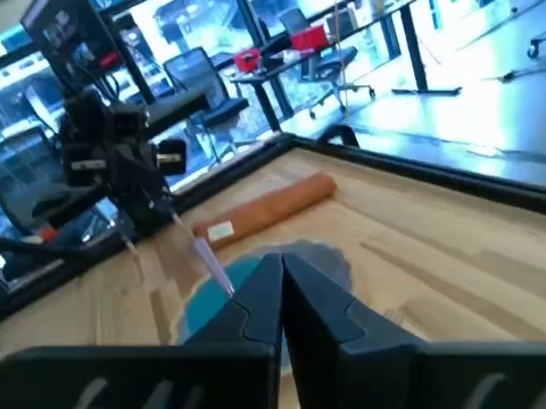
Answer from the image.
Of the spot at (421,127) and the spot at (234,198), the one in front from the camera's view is the spot at (234,198).
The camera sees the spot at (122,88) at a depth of 140 cm.
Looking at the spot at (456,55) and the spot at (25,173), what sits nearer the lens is the spot at (25,173).
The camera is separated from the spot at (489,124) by 261 cm.
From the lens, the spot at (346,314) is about 7 cm away.
